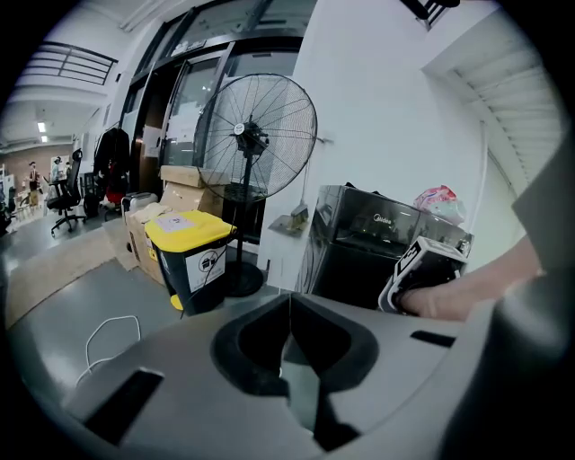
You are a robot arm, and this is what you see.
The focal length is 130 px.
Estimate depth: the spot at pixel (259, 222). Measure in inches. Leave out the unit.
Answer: 59.8
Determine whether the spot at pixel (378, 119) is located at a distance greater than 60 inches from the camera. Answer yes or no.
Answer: No.
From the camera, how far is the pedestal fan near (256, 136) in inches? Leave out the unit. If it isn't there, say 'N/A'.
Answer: 26.3
